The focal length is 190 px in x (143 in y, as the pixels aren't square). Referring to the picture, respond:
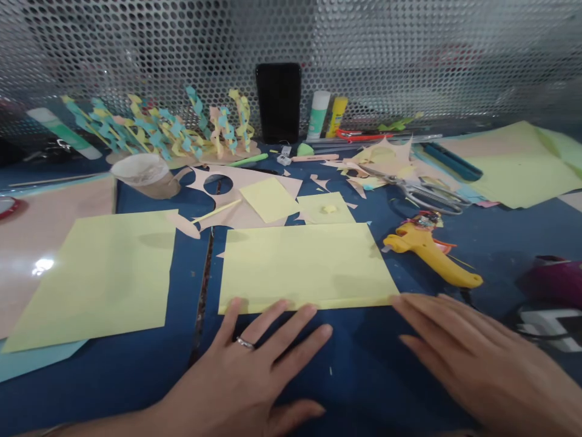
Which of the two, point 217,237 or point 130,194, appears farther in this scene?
point 130,194

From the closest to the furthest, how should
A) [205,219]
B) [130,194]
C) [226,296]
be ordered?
[226,296] < [205,219] < [130,194]

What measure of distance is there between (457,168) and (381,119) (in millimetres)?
215

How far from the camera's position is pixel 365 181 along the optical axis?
34.8 cm

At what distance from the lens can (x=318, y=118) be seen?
1.245 ft

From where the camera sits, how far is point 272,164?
0.376 metres

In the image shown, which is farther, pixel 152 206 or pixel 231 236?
pixel 152 206

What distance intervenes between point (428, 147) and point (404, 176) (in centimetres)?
12.1

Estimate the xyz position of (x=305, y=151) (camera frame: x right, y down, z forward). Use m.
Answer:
(0.030, -0.182, 0.393)

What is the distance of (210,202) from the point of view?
31.3 cm

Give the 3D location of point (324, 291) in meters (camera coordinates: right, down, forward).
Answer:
(0.040, 0.115, 0.229)

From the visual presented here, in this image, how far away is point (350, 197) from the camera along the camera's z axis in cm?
32.7

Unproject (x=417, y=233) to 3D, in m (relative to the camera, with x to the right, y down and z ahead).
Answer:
(0.165, 0.026, 0.257)

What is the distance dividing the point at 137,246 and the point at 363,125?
1.773 ft

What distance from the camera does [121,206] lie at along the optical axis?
0.308 m

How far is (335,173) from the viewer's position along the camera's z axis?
1.189ft

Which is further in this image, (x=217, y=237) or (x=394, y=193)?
(x=394, y=193)

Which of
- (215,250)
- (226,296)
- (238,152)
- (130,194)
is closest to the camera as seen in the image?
(226,296)

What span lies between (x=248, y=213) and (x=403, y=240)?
0.222m

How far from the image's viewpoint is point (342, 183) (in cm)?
34.4

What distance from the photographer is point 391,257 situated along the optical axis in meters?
0.260

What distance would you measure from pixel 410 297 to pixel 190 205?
0.339 meters

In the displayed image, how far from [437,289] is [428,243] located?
0.236 feet
